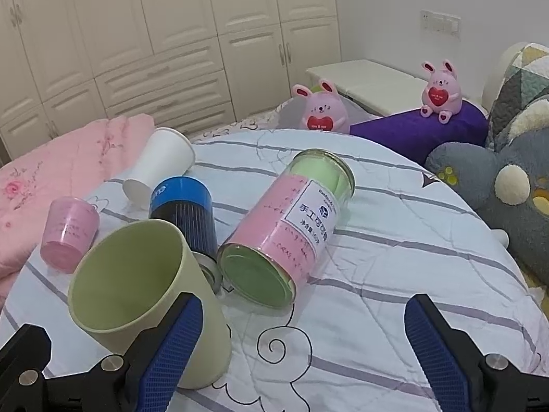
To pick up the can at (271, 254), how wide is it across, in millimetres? 60 mm
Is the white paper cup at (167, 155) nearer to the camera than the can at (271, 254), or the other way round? the can
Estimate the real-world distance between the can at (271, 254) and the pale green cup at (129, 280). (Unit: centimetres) 10 cm
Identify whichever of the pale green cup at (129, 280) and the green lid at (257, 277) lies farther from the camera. the green lid
